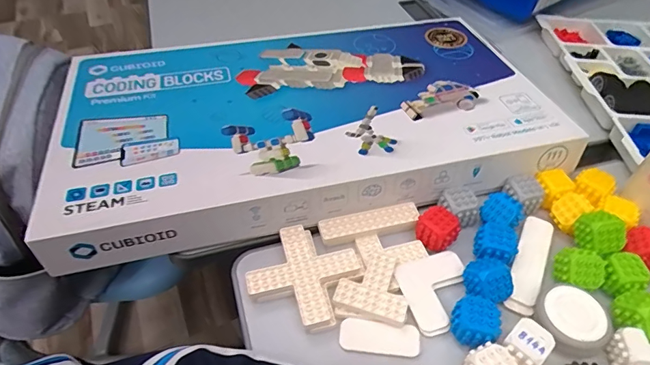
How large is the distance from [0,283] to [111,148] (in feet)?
0.840

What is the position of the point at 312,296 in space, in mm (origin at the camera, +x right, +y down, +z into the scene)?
(-11, 99, 375)

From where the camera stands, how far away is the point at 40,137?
1.525 feet

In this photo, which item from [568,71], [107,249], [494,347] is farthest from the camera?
[568,71]

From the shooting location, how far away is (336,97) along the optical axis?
50.1cm

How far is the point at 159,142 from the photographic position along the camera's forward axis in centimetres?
43.6

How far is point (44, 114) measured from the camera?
1.531 ft

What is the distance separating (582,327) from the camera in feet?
1.160

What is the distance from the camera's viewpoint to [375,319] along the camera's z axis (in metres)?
0.369

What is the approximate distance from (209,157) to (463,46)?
38.6cm

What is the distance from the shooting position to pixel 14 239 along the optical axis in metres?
0.504

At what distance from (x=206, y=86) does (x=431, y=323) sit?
359 millimetres

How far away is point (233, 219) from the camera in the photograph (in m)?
0.398

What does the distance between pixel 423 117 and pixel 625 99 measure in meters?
0.293

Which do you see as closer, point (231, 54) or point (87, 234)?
point (87, 234)

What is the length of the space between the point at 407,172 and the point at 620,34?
1.941ft

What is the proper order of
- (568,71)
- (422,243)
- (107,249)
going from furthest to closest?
1. (568,71)
2. (422,243)
3. (107,249)

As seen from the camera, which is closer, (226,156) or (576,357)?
(576,357)

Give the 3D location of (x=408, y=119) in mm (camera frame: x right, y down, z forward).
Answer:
(93, -70, 480)

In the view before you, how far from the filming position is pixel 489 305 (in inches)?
14.09

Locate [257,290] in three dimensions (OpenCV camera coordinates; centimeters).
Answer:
(-5.9, 9.4, 37.6)

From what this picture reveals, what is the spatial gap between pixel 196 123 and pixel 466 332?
0.327 metres

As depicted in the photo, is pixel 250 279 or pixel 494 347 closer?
pixel 494 347
